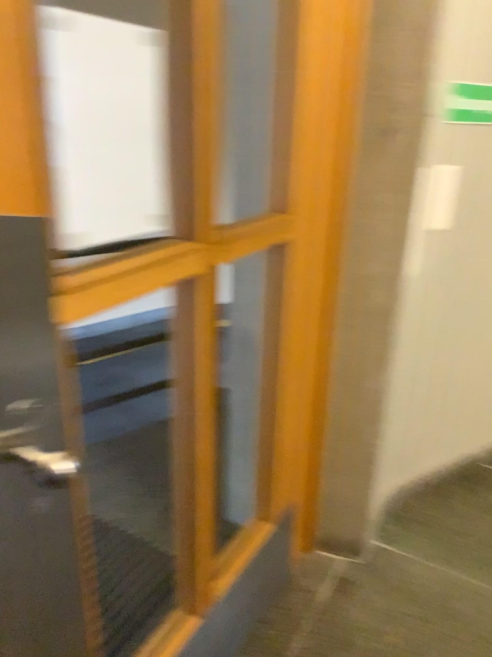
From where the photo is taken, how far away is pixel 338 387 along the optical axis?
5.55 feet

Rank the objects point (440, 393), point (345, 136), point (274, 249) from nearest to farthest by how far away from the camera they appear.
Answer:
1. point (274, 249)
2. point (345, 136)
3. point (440, 393)

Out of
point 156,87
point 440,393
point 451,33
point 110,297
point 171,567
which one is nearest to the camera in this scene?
point 110,297

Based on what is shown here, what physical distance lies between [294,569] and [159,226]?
1.39m

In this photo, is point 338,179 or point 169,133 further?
point 338,179

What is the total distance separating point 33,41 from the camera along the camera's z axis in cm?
65

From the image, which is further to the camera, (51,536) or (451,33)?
(451,33)

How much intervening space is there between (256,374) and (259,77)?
34.3 inches

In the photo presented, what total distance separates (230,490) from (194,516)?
2.84 feet

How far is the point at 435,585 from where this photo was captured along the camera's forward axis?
1.80m

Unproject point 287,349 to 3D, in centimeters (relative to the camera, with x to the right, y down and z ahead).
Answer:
(11, 7, 144)

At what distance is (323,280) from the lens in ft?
5.16

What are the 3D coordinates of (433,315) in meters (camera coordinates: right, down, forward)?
(0.71, -0.02, 2.04)

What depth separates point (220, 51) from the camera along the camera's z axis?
1367 millimetres

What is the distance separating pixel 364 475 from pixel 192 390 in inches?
36.8

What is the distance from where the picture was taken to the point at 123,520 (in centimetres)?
203

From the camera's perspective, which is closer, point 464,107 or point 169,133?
point 169,133

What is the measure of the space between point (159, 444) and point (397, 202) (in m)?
1.63

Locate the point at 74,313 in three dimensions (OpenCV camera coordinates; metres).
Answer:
(-0.23, -0.01, 0.74)

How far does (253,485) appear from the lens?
188 cm

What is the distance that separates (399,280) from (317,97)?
0.70 m

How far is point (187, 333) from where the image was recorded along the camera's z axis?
3.43 ft

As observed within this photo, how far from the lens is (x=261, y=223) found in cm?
121
